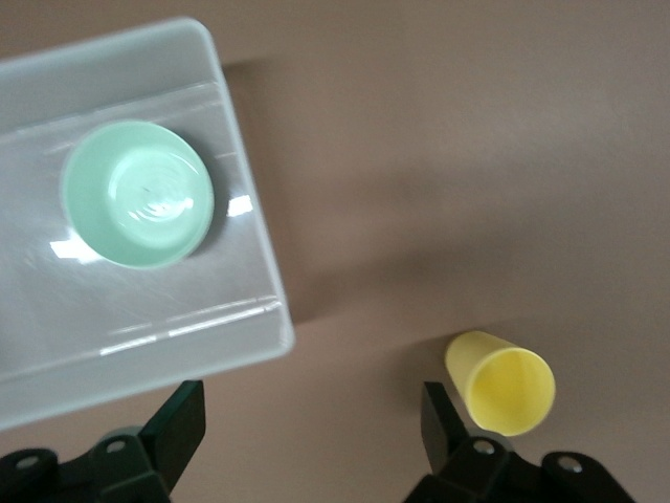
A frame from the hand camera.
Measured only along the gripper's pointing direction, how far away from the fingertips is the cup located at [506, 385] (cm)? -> 20.9 cm
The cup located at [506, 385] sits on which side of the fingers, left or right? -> right
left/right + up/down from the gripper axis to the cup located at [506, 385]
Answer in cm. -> right by 16.7 cm, down by 7.7 cm
